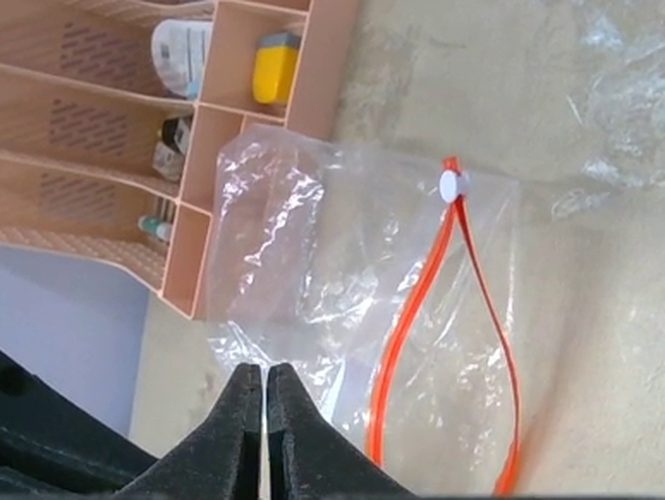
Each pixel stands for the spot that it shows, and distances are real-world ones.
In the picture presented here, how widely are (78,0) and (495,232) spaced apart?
1.654ft

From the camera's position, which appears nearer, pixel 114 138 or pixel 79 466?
pixel 79 466

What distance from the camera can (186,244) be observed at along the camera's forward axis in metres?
0.552

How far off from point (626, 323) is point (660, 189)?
66 mm

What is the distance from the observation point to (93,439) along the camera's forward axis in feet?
0.484

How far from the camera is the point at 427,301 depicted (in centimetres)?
44.3

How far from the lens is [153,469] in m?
0.085

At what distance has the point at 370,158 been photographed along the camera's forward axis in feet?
1.649

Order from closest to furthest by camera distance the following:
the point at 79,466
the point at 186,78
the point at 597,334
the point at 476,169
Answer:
1. the point at 79,466
2. the point at 597,334
3. the point at 476,169
4. the point at 186,78

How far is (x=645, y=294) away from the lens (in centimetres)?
33.4

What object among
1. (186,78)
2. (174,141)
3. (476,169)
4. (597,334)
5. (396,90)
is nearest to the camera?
(597,334)

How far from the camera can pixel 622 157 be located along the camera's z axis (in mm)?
353

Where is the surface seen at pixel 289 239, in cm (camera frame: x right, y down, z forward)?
(-3.0, -0.7, 46.2)

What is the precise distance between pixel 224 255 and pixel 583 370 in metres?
0.243

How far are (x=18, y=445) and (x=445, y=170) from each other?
249mm

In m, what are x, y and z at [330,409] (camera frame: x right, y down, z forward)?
(-0.002, 0.121, 0.506)

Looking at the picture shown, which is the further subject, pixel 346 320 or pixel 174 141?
pixel 174 141

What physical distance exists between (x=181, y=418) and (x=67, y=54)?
406 mm

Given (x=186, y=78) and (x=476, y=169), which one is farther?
(x=186, y=78)

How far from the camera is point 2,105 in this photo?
680 millimetres

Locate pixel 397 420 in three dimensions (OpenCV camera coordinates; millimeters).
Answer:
(43, 114, 450)

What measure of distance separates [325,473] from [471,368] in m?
0.336

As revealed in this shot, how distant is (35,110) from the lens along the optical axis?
70.2 cm
